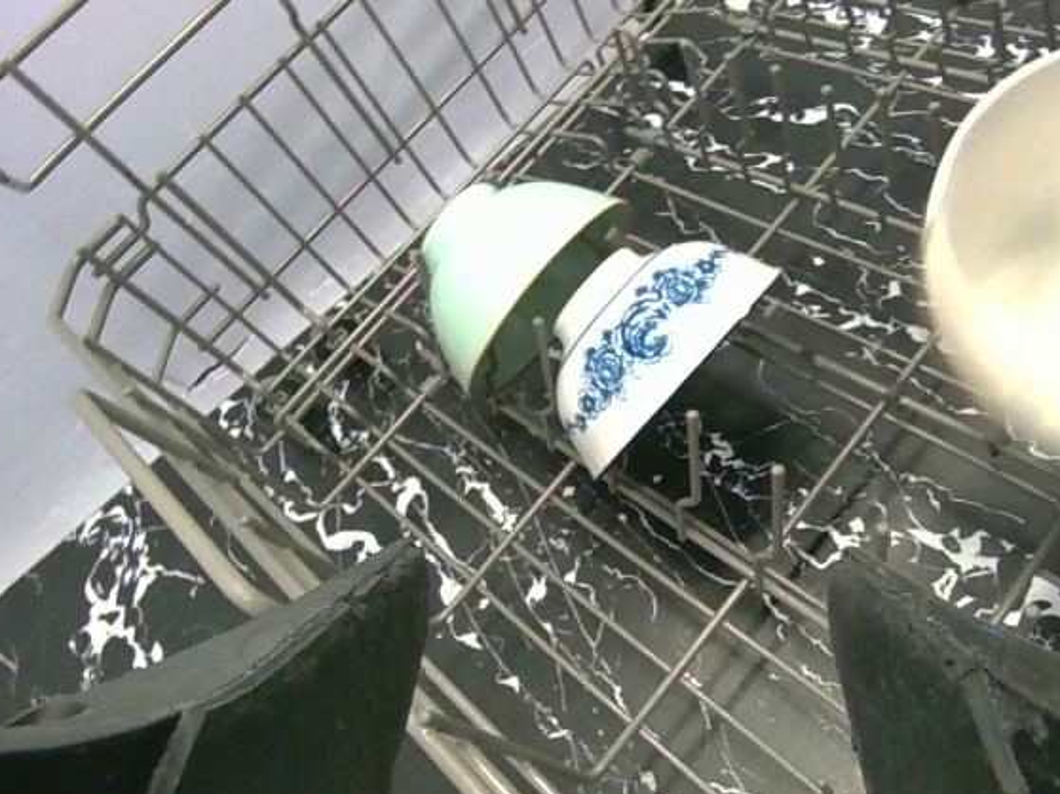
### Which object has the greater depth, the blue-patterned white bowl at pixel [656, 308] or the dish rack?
The dish rack.

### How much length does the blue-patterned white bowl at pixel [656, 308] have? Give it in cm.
9.2 centimetres.

